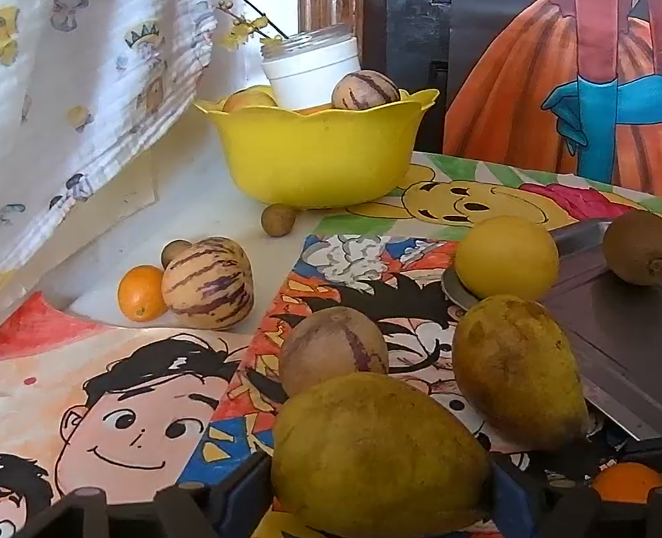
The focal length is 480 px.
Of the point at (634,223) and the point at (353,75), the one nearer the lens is the point at (634,223).
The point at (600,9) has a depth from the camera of 61.1 cm.
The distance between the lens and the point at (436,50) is 70.6 cm.
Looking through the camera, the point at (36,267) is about 25.9 cm away.
